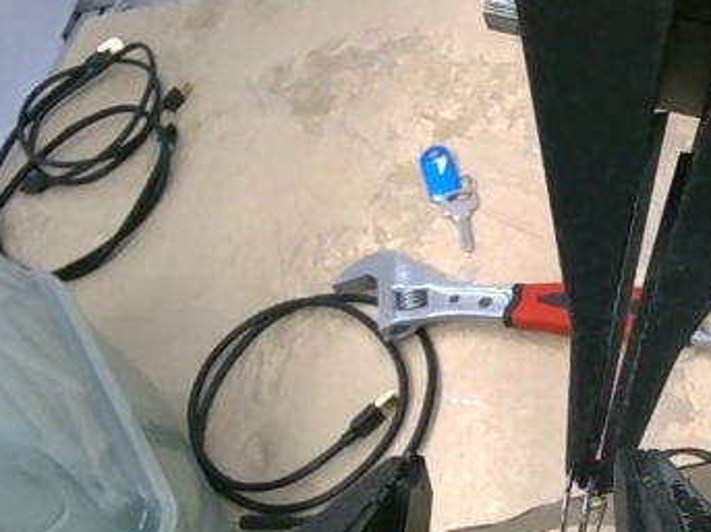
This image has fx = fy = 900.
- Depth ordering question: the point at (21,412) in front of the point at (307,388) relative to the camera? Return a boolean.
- True
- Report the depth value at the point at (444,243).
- 59.0 cm
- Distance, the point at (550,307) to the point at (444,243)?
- 10.9 cm
